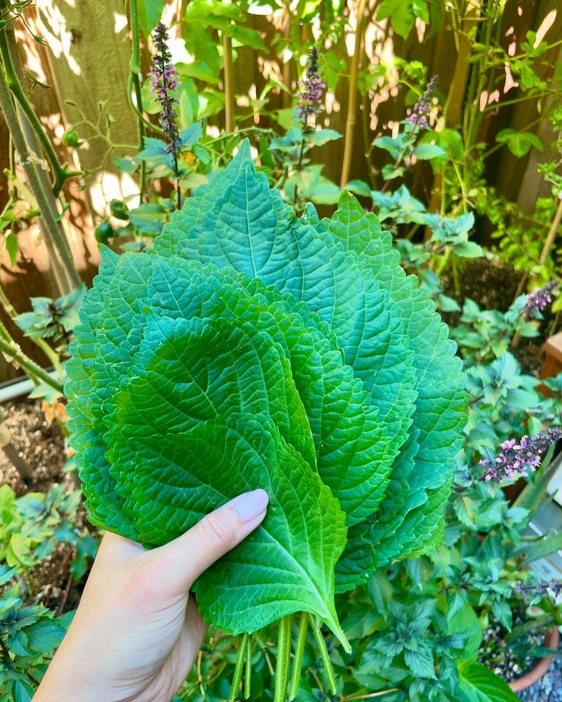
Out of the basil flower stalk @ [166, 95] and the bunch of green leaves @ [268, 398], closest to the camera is the bunch of green leaves.
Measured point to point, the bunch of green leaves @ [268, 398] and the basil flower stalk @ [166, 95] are 31.3 centimeters apart.
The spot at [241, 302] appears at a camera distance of 38.2 centimeters.
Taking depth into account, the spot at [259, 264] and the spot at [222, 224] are 3.2 centimeters apart.
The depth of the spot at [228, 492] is 40.7 centimeters.
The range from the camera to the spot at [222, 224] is 41.7 centimeters.
